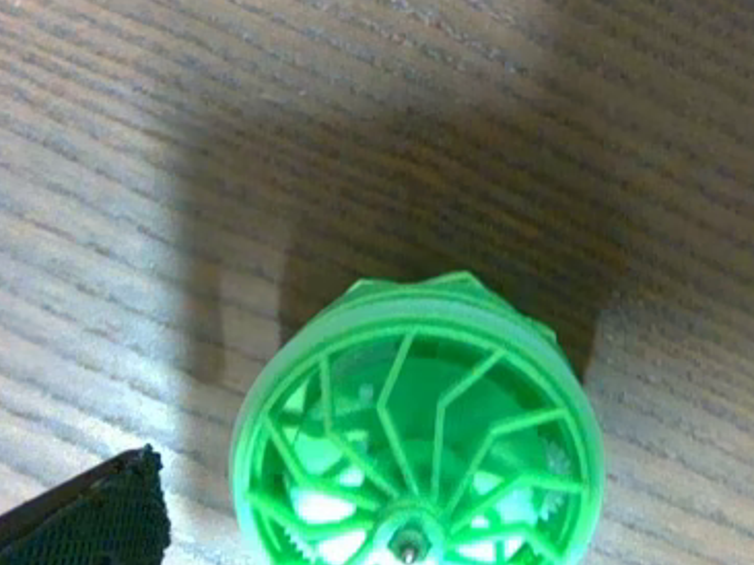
How far across, left or right, is the green toy at column 417, row 477 from the jaws (centimetres)?
The lateral shift required before the jaws line up with the green toy at column 417, row 477 is 0.7 cm to the left.
From this vantage point, how far off is the green toy at column 417, row 477 (centimetres)?
The camera sees the green toy at column 417, row 477 at a depth of 8.8 cm.
For the gripper to line up with the green toy at column 417, row 477, what vertical move in the gripper's frame is needed (centimetres)?
Measured in the wrist cam image, the green toy at column 417, row 477's vertical distance from the end effector's aim line is 0.7 cm up.
